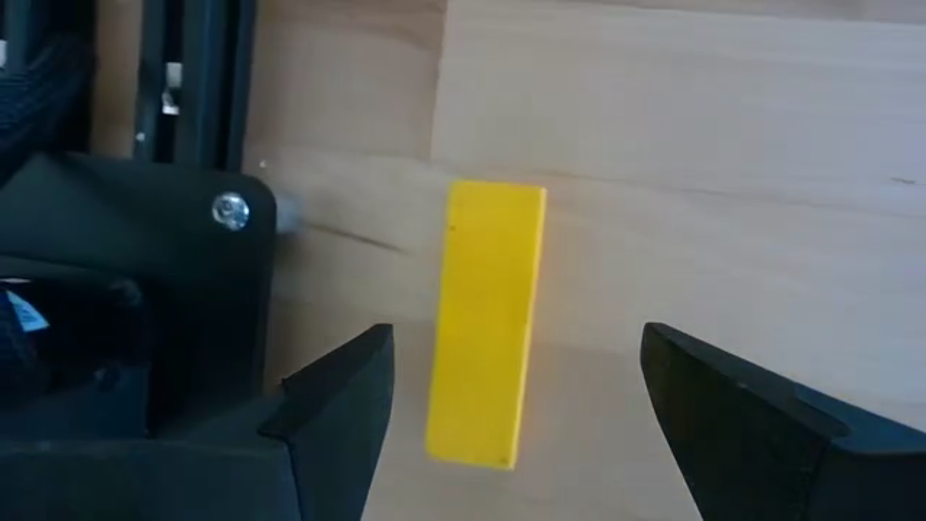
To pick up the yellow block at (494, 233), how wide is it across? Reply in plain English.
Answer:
The estimated width of the yellow block at (494, 233) is 2.6 cm.
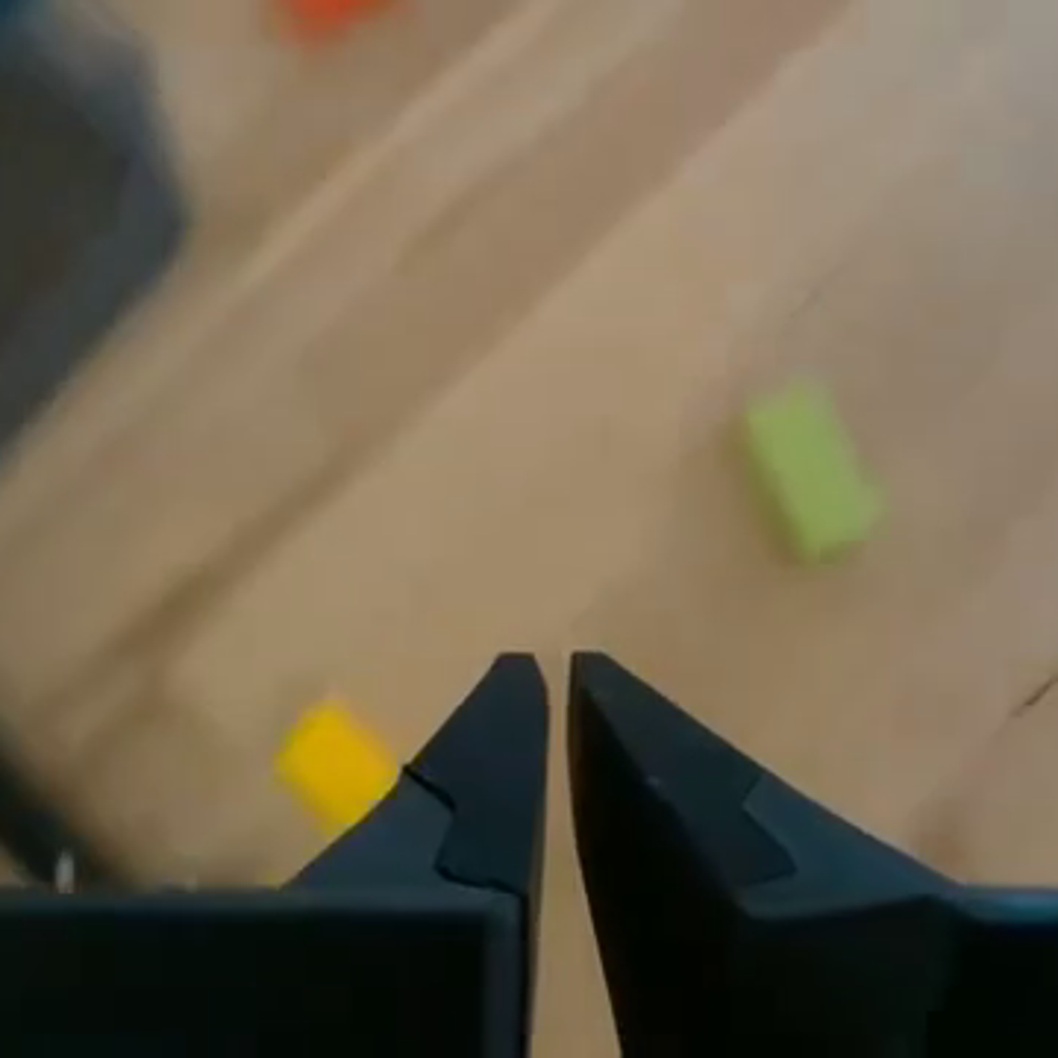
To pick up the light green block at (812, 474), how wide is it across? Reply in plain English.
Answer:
The estimated width of the light green block at (812, 474) is 3.7 cm.
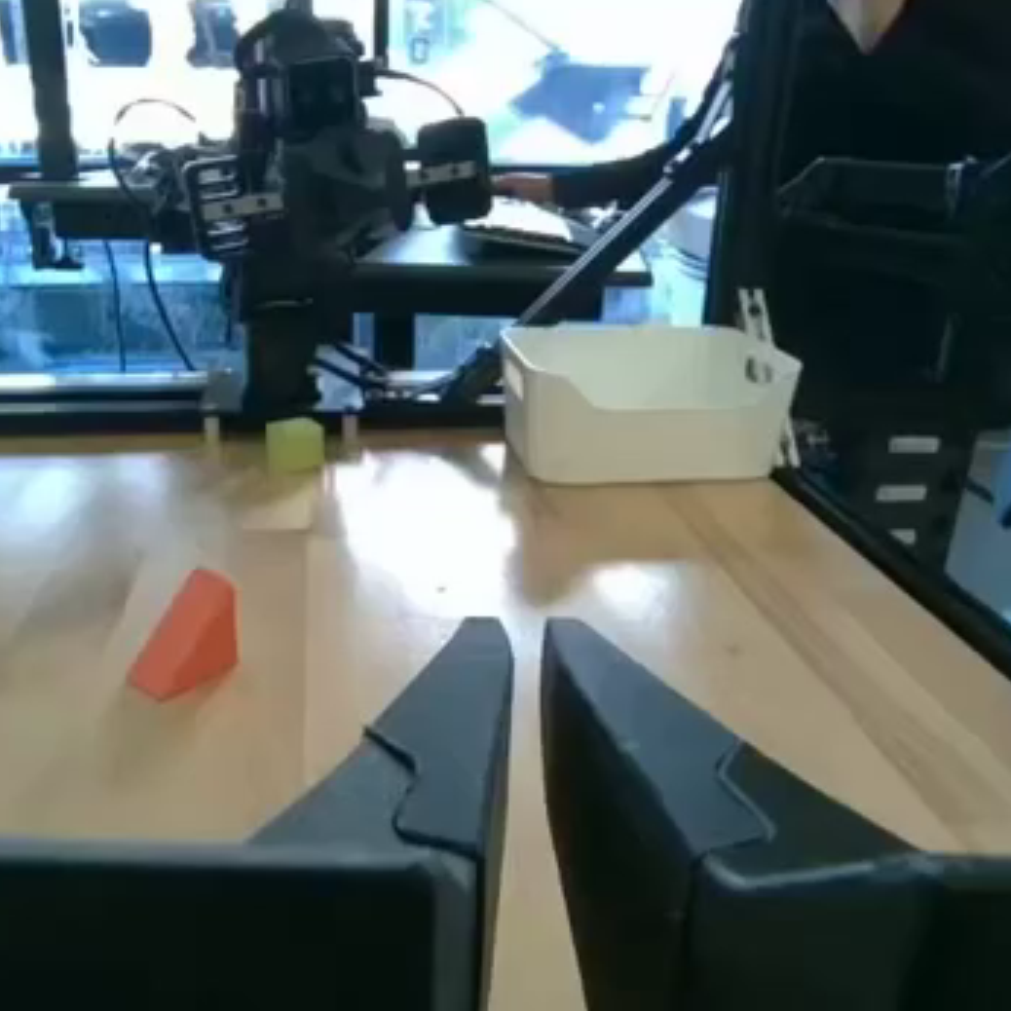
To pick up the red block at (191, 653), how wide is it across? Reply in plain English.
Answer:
The estimated width of the red block at (191, 653) is 4.0 cm.
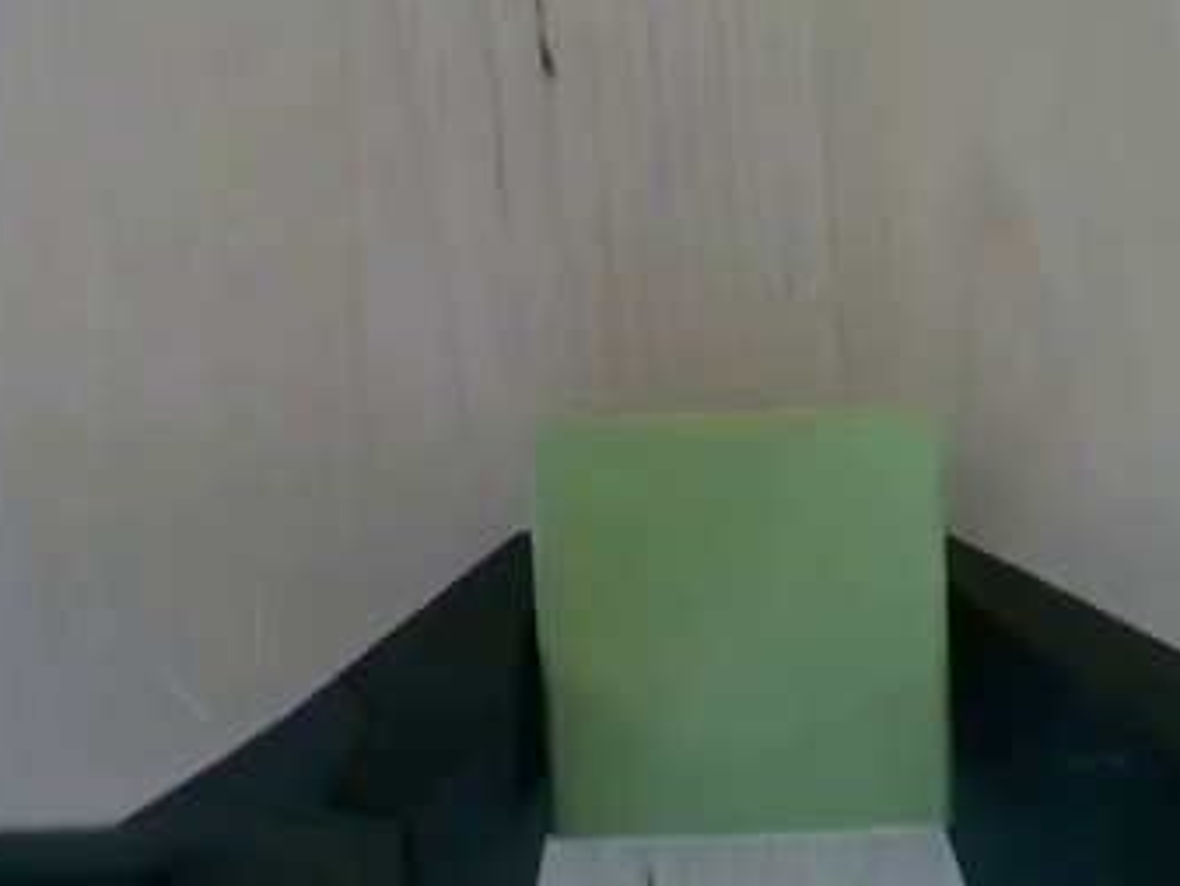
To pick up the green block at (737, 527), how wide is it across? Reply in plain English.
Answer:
The estimated width of the green block at (737, 527) is 2.9 cm.
